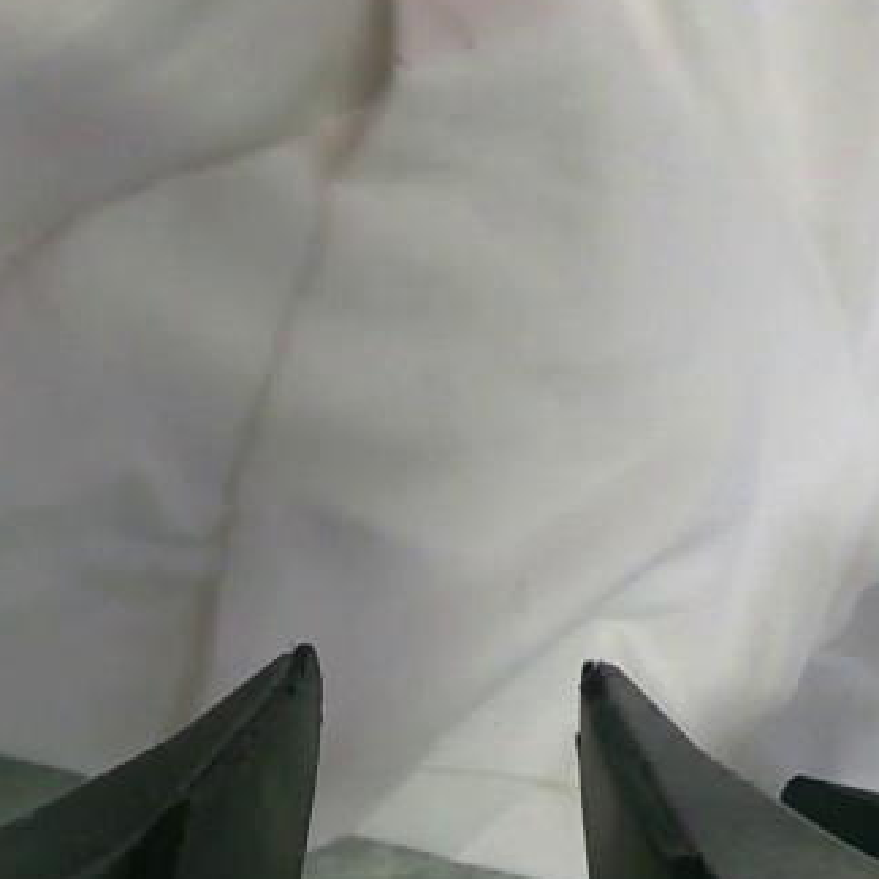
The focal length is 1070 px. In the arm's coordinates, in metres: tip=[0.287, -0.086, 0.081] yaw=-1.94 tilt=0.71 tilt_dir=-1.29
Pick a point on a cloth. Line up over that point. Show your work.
Cloth: pixel (473, 297)
Where the gripper would land: (250, 504)
Offset right in the image ≈ 0.048 m
Offset up in the image ≈ 0.034 m
Image right, in the arm's axes = (cos(yaw), sin(yaw)) = (cos(-1.94), sin(-1.94)) = (-0.361, -0.933)
Image up, in the arm's axes = (-sin(yaw), cos(yaw)) = (0.933, -0.361)
Move = offset right × image right + offset up × image up = 0.048 × (-0.361, -0.933) + 0.034 × (0.933, -0.361) = (0.014, -0.057) m
New position = tip + move = (0.287, -0.086) + (0.014, -0.057) = (0.301, -0.143) m
Length of the move = √(0.014² + (-0.057)²) = 0.059 m
Lined up before moving (within 0.02 m)? 0.059 ≥ 0.02, so no
